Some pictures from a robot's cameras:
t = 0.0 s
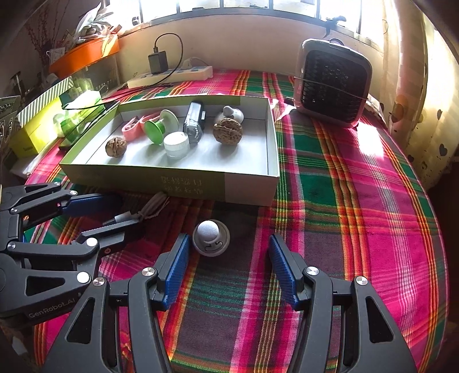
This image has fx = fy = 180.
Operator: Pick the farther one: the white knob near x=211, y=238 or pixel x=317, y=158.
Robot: Pixel x=317, y=158
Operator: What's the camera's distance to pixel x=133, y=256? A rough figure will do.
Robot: 5 inches
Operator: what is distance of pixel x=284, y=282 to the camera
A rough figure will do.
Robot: 3 inches
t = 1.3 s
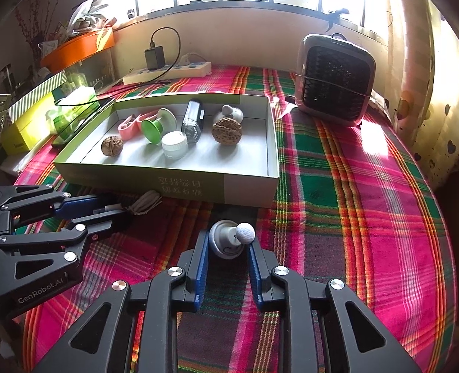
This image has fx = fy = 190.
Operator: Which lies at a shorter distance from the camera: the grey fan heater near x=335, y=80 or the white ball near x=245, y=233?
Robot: The white ball
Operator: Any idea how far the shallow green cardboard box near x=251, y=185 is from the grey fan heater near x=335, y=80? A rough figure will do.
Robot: 8 inches
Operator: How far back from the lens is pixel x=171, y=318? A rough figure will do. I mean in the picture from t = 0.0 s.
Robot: 4 inches
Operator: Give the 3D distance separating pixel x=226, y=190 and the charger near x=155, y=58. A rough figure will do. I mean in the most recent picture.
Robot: 18 inches
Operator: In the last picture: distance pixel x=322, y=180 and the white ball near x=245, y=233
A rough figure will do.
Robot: 4 inches
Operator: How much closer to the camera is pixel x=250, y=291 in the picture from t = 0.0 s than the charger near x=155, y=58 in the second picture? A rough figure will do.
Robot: 11 inches
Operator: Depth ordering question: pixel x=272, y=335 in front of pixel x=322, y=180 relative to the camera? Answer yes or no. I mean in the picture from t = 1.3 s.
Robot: Yes
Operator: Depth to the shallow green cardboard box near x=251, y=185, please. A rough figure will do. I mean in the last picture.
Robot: 5 inches
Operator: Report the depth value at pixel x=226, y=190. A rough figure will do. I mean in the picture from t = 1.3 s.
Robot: 5 inches
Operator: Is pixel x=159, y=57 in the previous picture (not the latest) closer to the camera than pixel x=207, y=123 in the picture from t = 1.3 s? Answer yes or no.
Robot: No
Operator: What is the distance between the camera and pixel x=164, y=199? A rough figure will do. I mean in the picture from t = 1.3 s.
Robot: 6 inches
